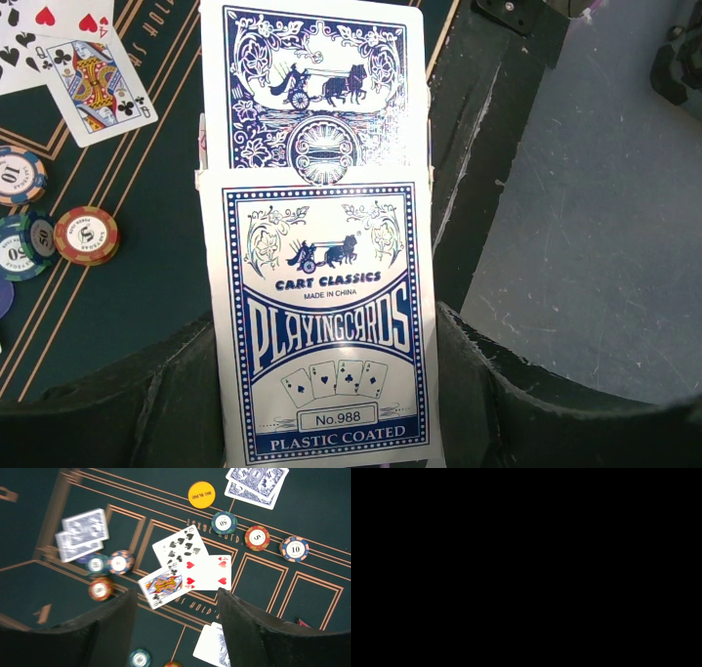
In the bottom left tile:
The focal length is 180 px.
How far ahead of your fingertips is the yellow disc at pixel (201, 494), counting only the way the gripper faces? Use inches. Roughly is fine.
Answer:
9 in
